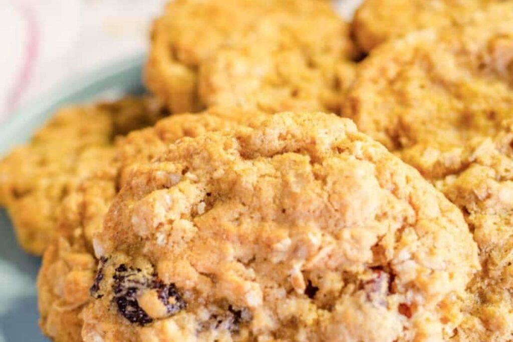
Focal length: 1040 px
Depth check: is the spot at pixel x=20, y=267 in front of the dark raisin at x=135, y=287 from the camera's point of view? Nope.
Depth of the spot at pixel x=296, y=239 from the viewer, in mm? 146 millimetres.
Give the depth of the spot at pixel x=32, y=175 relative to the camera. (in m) 0.210 metres.
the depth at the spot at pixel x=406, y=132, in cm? 17.6 centimetres.
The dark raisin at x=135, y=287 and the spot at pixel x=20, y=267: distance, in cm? 5.9 centimetres.
